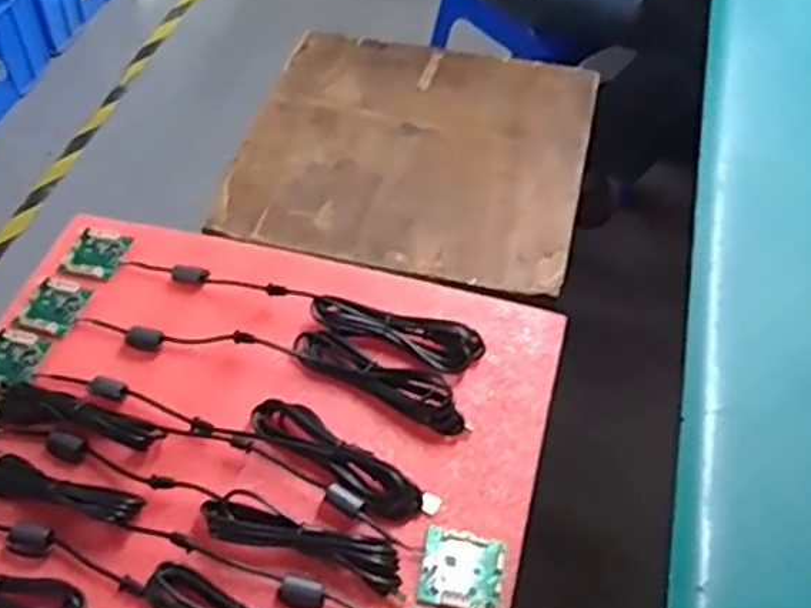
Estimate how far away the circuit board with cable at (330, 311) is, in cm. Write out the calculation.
Edge pixels: (72, 247), (482, 355)
True span: about 38.2 cm
Span in pixels = sqrt((482 - 72)^2 + (355 - 247)^2) = 424 px
Focal length: about 800 px
Depth = focal length * true span / span in pixels = 800 * 38.2 / 424 = 72.1 cm
